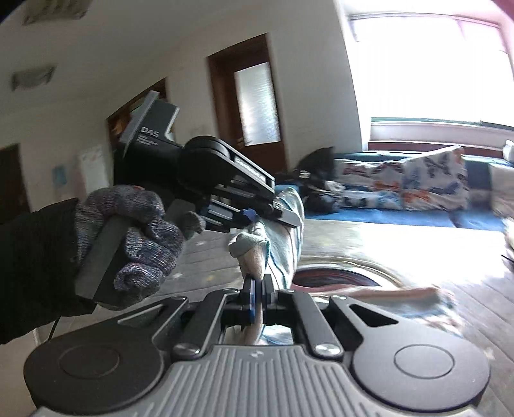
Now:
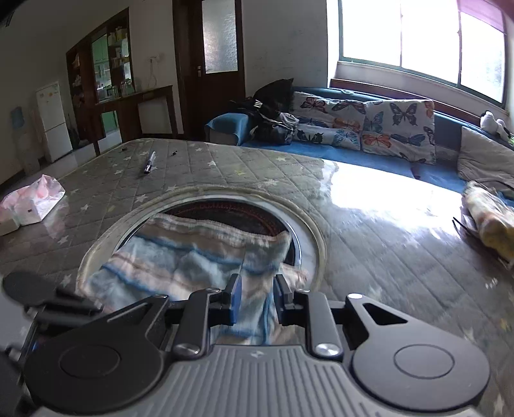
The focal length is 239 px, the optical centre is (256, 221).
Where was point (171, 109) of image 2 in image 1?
hidden
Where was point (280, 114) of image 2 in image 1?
[325, 183]
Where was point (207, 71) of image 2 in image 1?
[247, 143]
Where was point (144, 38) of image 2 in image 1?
[185, 109]
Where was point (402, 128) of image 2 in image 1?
[437, 180]
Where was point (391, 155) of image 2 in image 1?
[431, 208]
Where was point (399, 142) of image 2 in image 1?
[436, 194]
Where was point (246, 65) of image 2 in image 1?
[288, 134]
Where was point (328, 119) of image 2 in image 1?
[369, 183]
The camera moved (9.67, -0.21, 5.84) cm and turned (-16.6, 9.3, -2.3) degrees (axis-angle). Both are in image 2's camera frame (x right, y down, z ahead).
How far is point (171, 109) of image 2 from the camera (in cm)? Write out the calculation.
In image 1: hidden, so can't triangulate
Estimated depth ≈ 250.7 cm
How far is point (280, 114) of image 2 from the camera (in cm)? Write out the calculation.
In image 1: (325, 183)
Lens distortion: too large to triangulate
Estimated depth ≈ 149.6 cm
